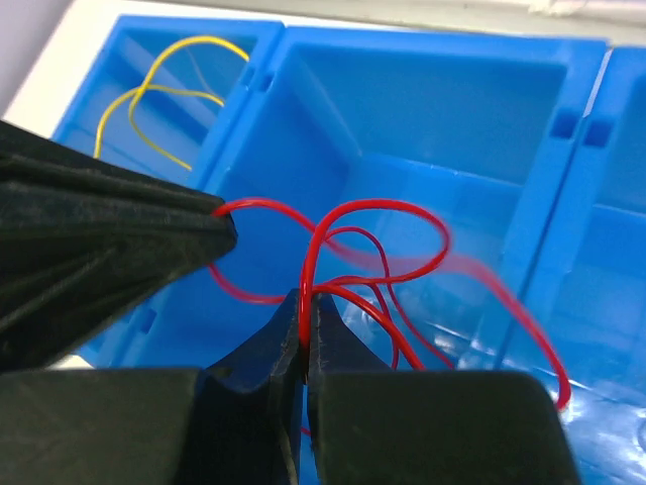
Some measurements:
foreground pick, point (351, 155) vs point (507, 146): Point (507, 146)
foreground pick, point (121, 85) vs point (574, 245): Point (574, 245)
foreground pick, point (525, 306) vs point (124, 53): Point (525, 306)
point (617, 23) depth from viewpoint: 11 in
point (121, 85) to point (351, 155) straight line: 7 in
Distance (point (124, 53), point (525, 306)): 12 in
